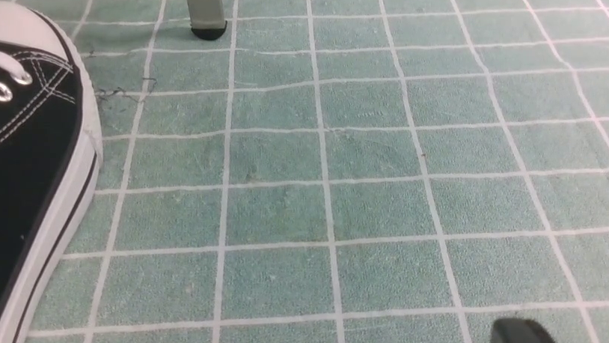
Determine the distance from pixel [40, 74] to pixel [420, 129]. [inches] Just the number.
7.3
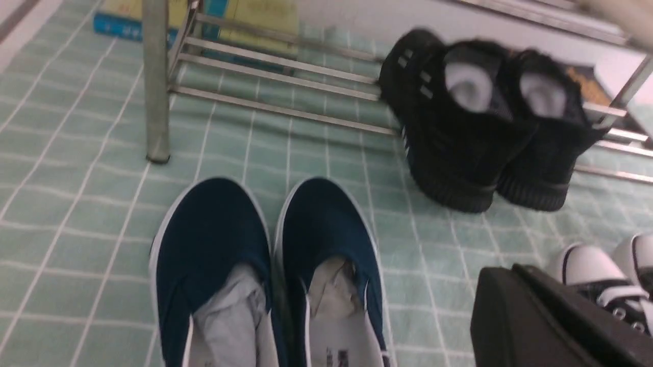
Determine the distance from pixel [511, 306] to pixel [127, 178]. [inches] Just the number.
16.8
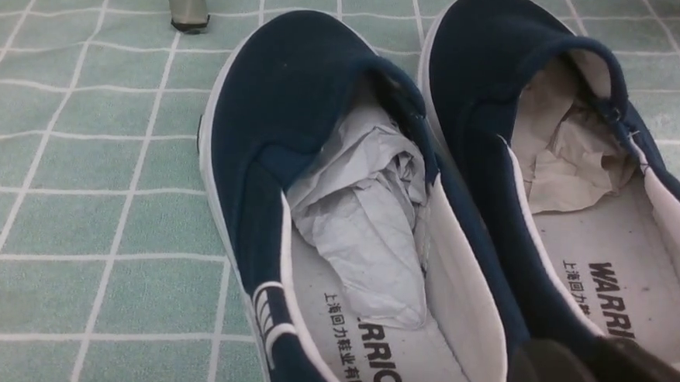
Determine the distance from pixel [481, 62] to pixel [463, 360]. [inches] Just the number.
4.6
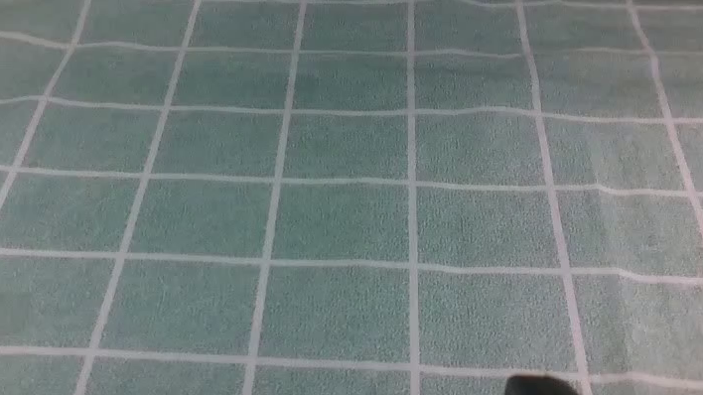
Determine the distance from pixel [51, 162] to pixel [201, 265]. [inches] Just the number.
3.1
